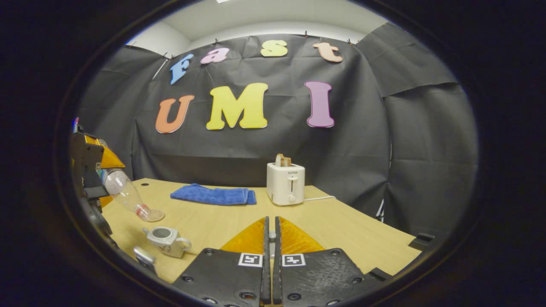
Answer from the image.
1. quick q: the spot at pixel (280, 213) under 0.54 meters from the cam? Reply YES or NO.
YES
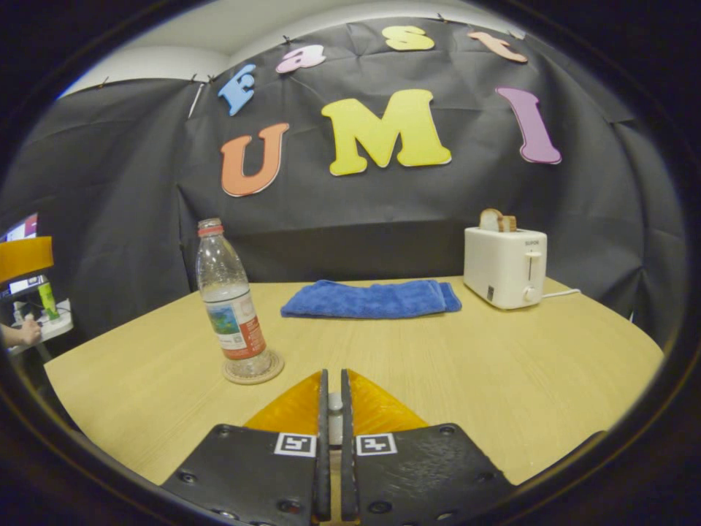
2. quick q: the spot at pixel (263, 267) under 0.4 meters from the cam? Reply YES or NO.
NO
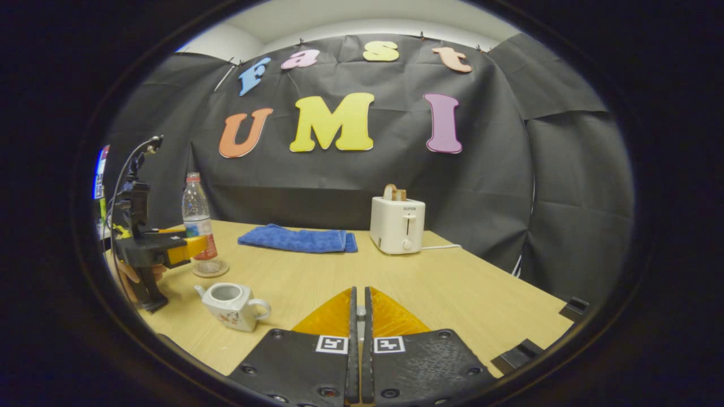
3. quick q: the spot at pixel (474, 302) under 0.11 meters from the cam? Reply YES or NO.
NO
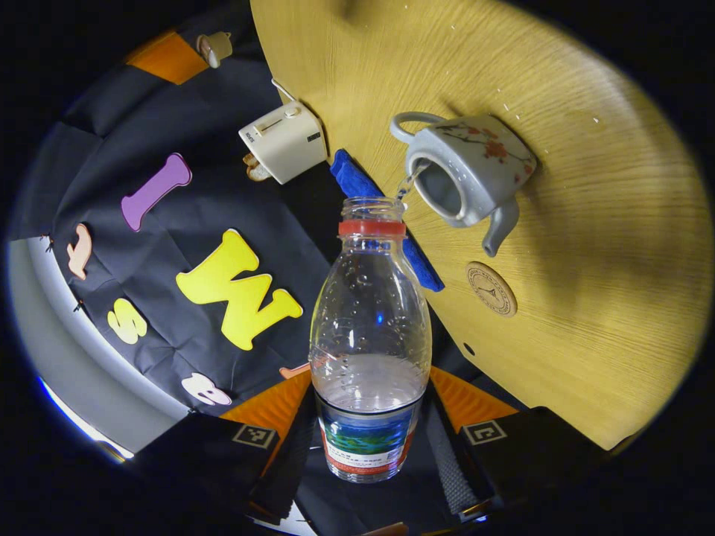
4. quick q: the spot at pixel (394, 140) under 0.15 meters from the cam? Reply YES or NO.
NO
